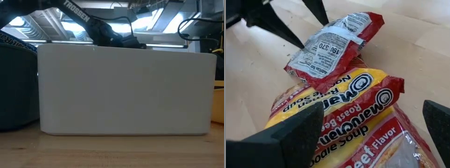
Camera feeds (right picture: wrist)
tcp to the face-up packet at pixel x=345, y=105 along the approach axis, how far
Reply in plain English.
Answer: 6 mm ahead.
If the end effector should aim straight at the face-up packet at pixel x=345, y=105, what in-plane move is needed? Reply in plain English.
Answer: Jog 20 mm left and 0 mm up.
